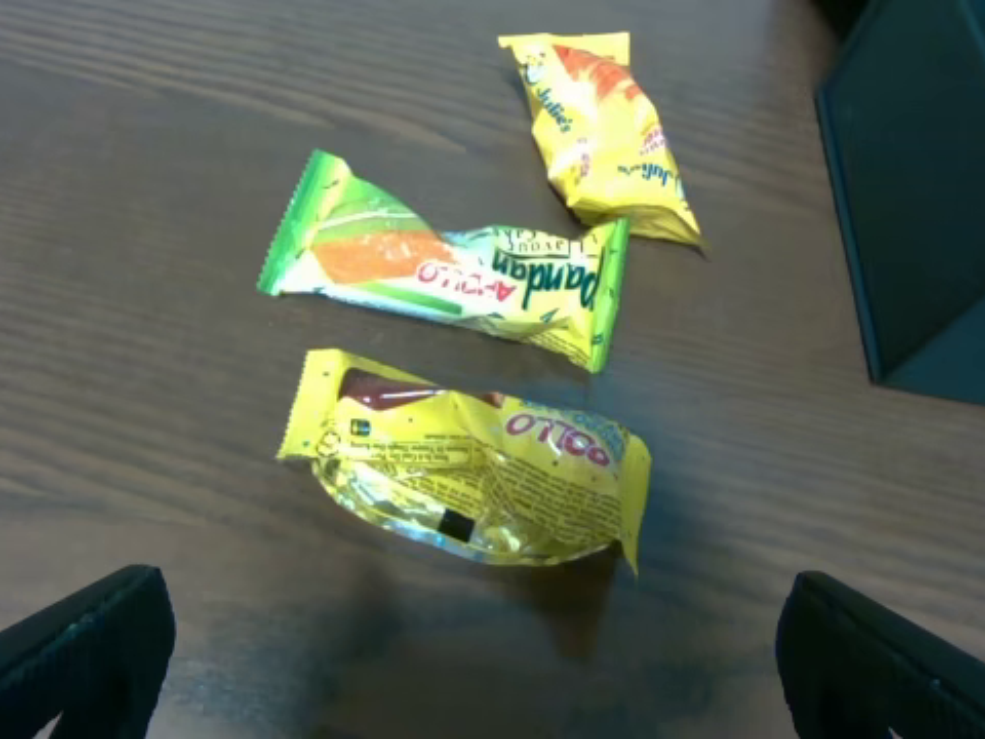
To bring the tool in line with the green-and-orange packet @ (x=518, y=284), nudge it right.
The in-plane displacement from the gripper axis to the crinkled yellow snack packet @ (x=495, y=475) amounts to 1 centimeter right and 4 centimeters down.
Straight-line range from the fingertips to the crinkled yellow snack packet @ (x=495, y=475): 9 centimeters.
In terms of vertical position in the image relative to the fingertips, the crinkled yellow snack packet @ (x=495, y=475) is further up.
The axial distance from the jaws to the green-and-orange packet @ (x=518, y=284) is 14 centimeters.
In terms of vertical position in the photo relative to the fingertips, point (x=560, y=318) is further up.
